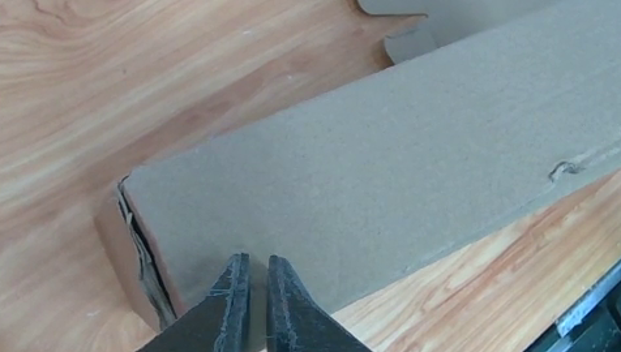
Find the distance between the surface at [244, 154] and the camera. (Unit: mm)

165 mm

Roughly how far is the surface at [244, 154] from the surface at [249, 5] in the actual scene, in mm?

236 mm

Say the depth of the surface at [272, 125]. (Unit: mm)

172 mm

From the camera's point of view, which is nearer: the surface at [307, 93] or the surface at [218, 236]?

The surface at [218, 236]

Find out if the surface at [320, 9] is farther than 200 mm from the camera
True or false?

True

